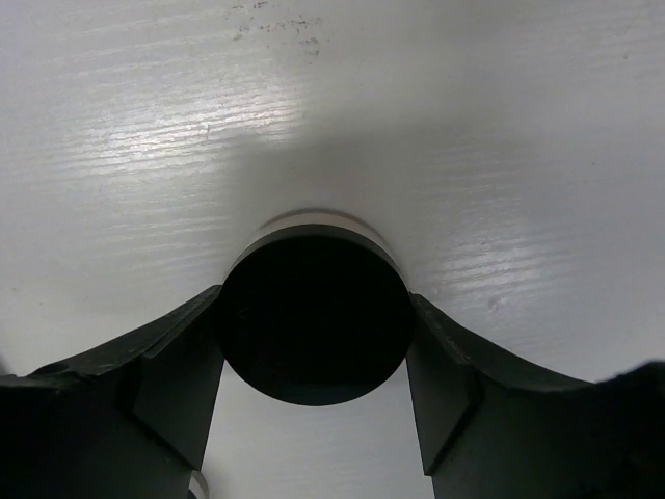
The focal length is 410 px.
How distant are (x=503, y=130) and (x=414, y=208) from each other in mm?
38

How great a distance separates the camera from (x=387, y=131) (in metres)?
0.133

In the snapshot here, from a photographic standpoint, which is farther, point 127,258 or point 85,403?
point 127,258

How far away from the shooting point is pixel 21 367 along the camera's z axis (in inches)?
6.54

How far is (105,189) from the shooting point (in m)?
0.139

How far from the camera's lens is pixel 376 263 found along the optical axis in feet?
0.397

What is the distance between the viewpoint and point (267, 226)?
14.4 cm

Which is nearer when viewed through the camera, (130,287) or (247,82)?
(247,82)

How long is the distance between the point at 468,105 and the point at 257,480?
0.603 feet

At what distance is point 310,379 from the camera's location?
0.133 m

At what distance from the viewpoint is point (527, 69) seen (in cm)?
12.6

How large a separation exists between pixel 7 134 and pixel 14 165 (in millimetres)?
10

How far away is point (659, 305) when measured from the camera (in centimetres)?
15.8

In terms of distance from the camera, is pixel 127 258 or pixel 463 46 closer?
pixel 463 46

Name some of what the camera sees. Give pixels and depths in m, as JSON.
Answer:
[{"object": "table", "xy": [500, 125], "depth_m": 0.132}]

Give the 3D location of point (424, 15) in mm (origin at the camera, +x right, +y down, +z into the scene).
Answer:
(27, -71, 121)

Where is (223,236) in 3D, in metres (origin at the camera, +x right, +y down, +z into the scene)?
(-0.039, -0.006, 0.146)

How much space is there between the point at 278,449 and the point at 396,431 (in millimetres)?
54
